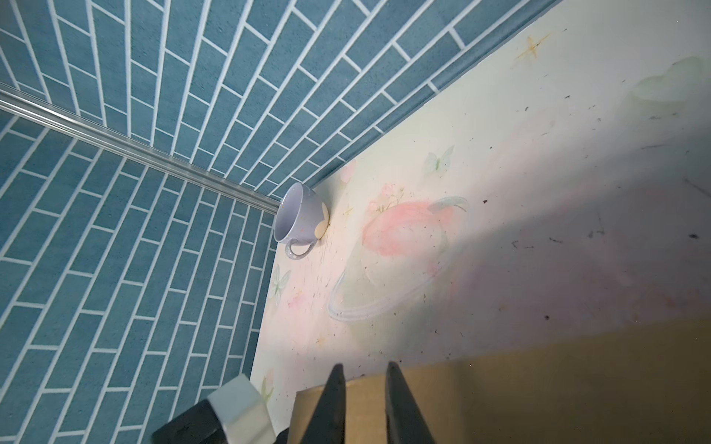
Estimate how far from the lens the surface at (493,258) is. 9.7 in
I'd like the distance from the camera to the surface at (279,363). 20.2 in
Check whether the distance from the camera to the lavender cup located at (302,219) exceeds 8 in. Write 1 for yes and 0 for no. 1
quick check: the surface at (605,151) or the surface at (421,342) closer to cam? The surface at (605,151)
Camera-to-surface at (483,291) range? 9.7 in
